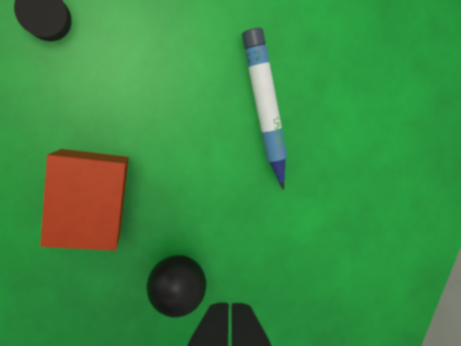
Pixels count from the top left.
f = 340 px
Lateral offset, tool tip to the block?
85 mm left or so.
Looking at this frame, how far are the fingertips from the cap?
Close to 186 mm.
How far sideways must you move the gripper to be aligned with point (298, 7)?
It comes to 45 mm right.
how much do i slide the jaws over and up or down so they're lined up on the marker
Adjust 22 mm right and 30 mm up.
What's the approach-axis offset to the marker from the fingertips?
Around 152 mm forward.
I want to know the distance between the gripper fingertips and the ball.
My estimate: 120 mm.
